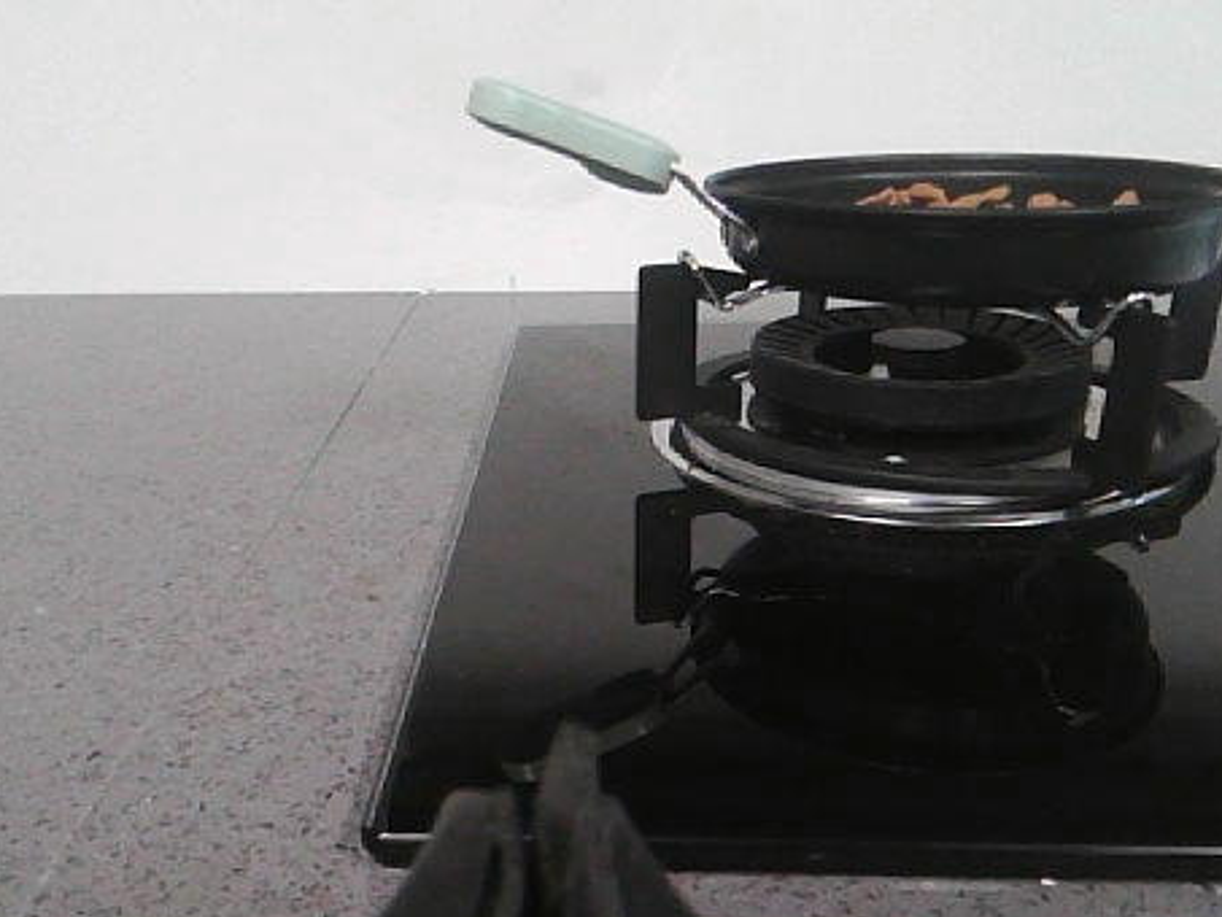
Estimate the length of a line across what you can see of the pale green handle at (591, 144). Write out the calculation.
Real span ≈ 6.5 cm
Endpoints: (466, 97), (676, 176)
Span in the image = √((676 - 466)² + (176 - 97)²) = 224 px
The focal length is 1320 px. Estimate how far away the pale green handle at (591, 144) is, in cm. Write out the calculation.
Distance = focal length · real span / span in the image = 1320 · 6.5 / 224 = 38.3 cm
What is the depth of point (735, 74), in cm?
66.9
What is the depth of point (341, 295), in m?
0.725
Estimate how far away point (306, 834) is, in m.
0.263
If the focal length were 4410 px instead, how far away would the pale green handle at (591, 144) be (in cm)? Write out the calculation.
Distance = focal length · real span / span in the image = 4410 · 6.5 / 224 = 128.0 cm
